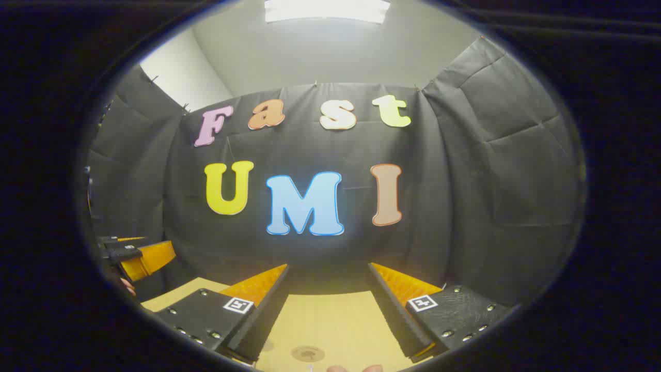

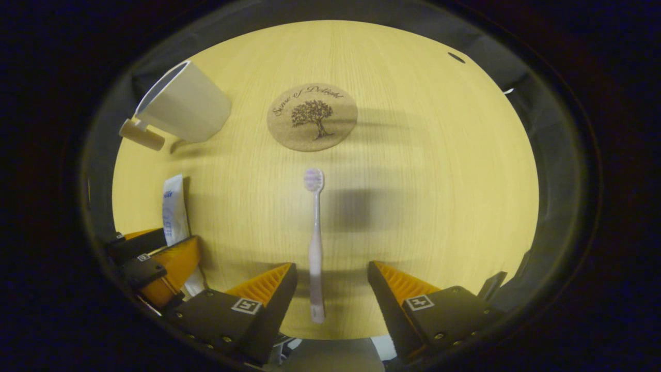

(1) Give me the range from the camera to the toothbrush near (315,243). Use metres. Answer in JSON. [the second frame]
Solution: {"answer_m": 0.144}
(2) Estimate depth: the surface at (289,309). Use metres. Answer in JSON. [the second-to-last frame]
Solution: {"answer_m": 0.514}
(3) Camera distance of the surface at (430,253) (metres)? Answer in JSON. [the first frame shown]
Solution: {"answer_m": 0.669}
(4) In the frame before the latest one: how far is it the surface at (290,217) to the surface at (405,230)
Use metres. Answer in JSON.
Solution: {"answer_m": 0.545}
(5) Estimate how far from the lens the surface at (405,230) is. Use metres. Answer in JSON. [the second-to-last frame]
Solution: {"answer_m": 0.725}
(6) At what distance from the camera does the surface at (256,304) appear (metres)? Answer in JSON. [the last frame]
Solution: {"answer_m": 0.064}
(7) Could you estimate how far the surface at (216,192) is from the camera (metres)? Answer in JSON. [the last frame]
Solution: {"answer_m": 0.149}
